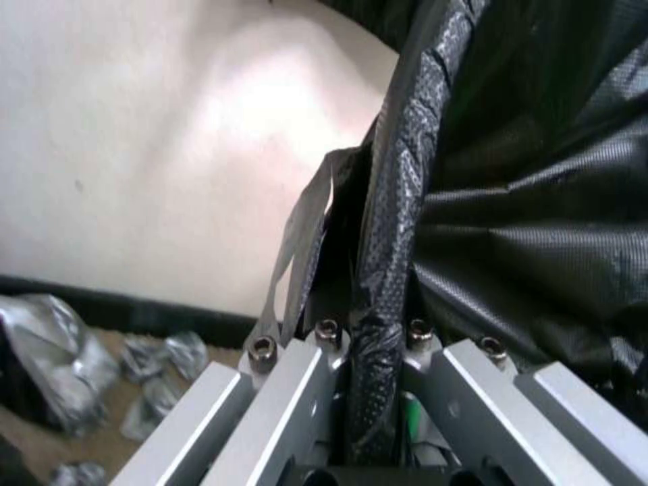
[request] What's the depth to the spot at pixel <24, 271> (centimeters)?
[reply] 39.3 cm, roughly.
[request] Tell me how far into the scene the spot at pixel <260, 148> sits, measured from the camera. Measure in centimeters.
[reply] Depth: 37.6 cm.
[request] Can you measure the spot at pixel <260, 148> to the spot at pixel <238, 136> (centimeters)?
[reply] 2.6 cm or so.
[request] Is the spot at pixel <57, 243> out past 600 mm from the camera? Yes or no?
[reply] no
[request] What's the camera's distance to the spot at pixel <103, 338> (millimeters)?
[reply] I'd estimate 437 mm.
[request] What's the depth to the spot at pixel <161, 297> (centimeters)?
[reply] I'd say 45.1 cm.
